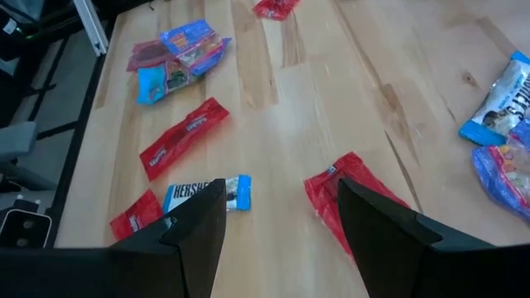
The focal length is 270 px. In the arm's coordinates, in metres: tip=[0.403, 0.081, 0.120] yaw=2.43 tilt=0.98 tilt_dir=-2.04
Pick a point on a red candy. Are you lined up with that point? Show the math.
Red candy: pixel (179, 136)
Where the gripper would land, going straight down: (332, 252)
Gap right in the picture ~ -0.148 m
Gap up in the picture ~ 0.129 m
Picture right, in the arm's axes = (cos(yaw), sin(yaw)) = (cos(2.43), sin(2.43)) = (-0.757, 0.653)
Picture up, in the arm's axes = (-sin(yaw), cos(yaw)) = (-0.653, -0.757)
Move = gap right * picture right + gap up * picture up = -0.148 * (-0.757, 0.653) + 0.129 * (-0.653, -0.757) = (0.028, -0.194) m
Goal = tip + move = (0.403, 0.081) + (0.028, -0.194) = (0.431, -0.113) m
Distance to move = sqrt(0.028**2 + (-0.194)**2) = 0.196 m
Lined up (within 0.02 m)? 0.196 >= 0.02, so no
